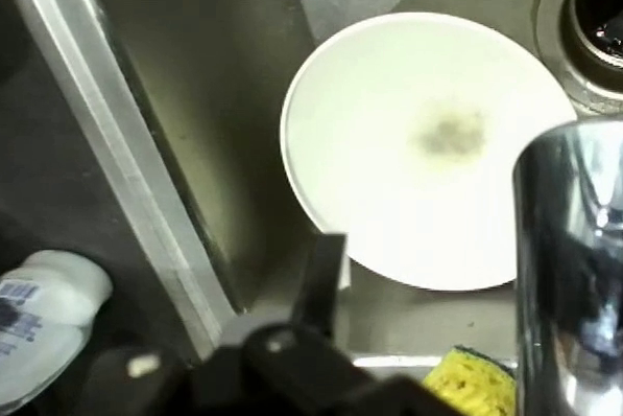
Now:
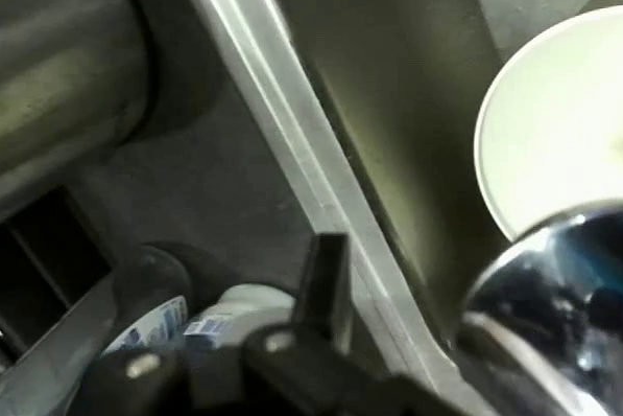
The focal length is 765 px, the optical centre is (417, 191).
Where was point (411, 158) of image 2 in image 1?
[221, 136]
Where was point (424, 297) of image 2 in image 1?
[225, 271]
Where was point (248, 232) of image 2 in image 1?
[54, 198]
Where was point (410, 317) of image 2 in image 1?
[210, 288]
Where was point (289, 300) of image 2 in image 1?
[96, 269]
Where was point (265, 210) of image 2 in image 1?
[71, 177]
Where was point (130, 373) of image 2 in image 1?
on the gripper
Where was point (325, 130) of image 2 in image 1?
[129, 103]
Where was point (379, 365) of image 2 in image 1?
[182, 333]
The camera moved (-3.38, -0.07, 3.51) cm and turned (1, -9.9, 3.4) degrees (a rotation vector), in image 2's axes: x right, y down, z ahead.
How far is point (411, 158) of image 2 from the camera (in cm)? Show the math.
Same point in image 1: (221, 136)
Lens distortion: small
Corrected for the turn = (221, 136) rotated by (-1, 9.9, -3.4) degrees = (355, 158)
Shift in x = 355 - 411 = -56 px
Pixels from centre = 355 - 417 = -62 px
Depth = (focal length * move right - pixels from centre * move ahead) / shift = (765 * (-3.38) - (-62) * 3.51) / (-56) = (-2585.7 - (-217.62)) / (-56) = -2368.08 / (-56) = 42.3 cm
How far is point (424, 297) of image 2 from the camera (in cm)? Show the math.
Same point in image 1: (225, 271)
Lens distortion: small
Corrected for the turn = (225, 271) rotated by (-1, 9.9, -3.4) degrees = (366, 289)
Shift in x = 366 - 424 = -58 px
Pixels from centre = 366 - 417 = -51 px
Depth = (focal length * move right - pixels from centre * move ahead) / shift = (765 * (-3.38) - (-51) * 3.51) / (-58) = (-2585.7 - (-179.01)) / (-58) = -2406.69 / (-58) = 41.5 cm
